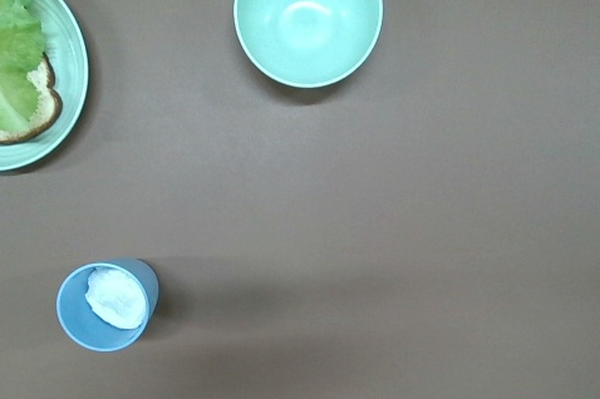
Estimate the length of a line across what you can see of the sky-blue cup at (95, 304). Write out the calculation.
Physical size ≈ 8.7 cm
Opposite edges: (57, 304), (155, 304)
Size in the image = 155 − 57 = 98 px
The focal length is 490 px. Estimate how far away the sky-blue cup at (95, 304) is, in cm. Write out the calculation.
Depth = focal length × physical size / size in the image = 490 × 8.7 / 98 = 43.5 cm
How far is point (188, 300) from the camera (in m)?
0.53
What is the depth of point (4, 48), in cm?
45.8
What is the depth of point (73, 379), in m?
0.54
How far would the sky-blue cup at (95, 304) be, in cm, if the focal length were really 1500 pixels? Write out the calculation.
Depth = focal length × physical size / size in the image = 1500 × 8.7 / 98 = 133.2 cm
